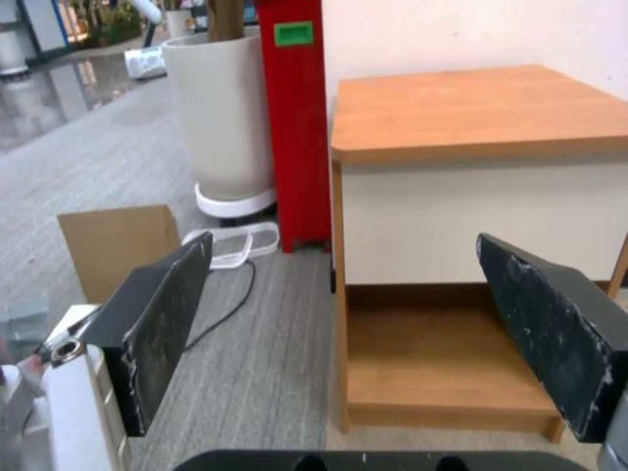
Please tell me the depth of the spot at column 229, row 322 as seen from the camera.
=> Approx. 84.6 cm
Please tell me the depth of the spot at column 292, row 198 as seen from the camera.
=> Approx. 98.2 cm
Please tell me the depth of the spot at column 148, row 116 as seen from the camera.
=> Approx. 241.1 cm
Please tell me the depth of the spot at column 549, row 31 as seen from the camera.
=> Approx. 63.0 cm
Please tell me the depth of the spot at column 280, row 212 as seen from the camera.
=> Approx. 100.3 cm
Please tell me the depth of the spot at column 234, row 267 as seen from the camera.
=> Approx. 101.4 cm
